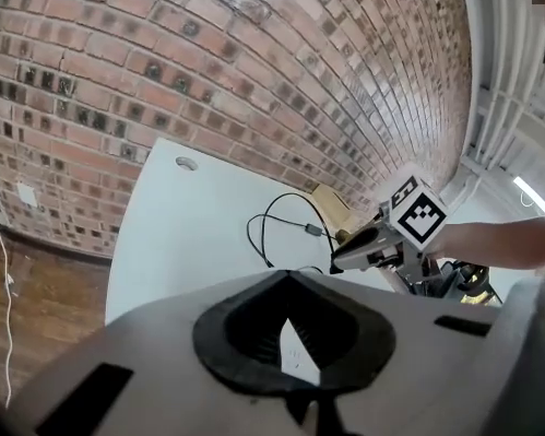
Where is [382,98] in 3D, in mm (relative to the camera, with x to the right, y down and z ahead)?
(476, -504, 503)

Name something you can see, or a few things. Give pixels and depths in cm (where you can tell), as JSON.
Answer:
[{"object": "looped black cable", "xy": [273, 219]}, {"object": "white cord", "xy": [2, 246]}, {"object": "brick wall", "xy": [210, 49], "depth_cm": 25.9}, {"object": "white desk", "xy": [170, 234], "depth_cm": 24.2}, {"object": "bare forearm", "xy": [492, 238]}]

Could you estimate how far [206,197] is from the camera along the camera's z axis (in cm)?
35.2

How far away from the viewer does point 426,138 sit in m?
0.834

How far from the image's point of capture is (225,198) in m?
0.388

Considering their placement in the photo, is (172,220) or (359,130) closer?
(172,220)

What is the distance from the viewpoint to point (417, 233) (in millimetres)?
172

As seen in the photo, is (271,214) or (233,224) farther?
(271,214)

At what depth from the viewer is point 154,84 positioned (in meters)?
0.277

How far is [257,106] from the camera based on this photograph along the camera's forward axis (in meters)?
0.412

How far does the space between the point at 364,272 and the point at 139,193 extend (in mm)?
657

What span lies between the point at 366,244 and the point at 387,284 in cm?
48.6

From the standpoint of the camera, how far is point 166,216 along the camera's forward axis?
256 mm

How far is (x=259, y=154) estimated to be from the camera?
54.5 centimetres

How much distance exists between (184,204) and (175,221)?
0.047m

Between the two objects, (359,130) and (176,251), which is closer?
(176,251)

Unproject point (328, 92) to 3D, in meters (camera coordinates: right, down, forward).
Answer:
(0.184, -0.420, 0.434)

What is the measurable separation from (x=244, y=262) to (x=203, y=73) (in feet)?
1.470
